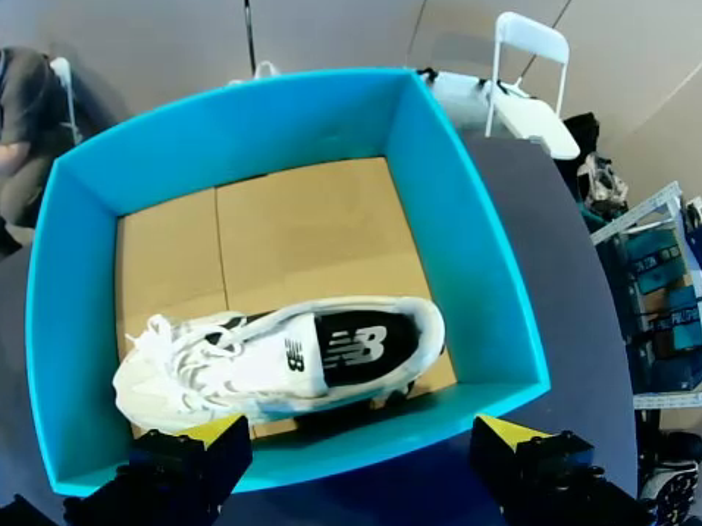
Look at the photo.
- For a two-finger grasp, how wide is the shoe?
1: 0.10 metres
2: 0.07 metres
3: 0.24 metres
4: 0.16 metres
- 2
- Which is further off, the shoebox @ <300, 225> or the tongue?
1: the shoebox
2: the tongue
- 1
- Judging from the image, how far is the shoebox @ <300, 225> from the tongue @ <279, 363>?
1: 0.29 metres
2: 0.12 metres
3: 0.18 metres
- 3
